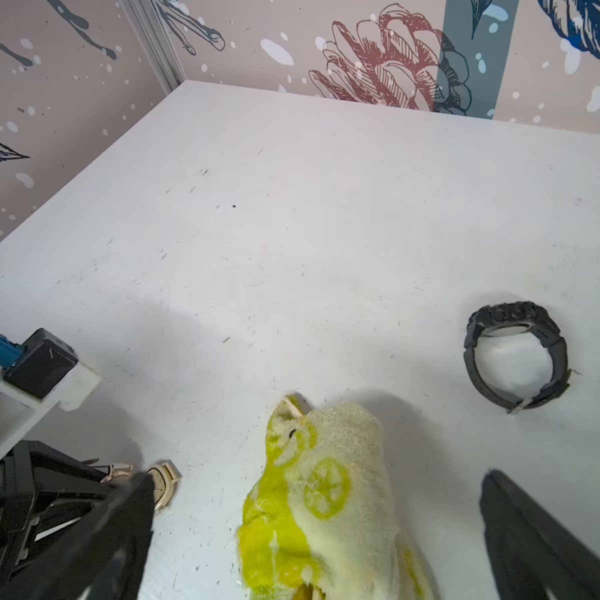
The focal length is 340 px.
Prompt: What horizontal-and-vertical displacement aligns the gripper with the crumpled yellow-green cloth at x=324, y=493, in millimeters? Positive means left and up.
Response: (-3, -94)

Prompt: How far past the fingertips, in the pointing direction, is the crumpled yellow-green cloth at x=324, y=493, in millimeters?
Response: 64

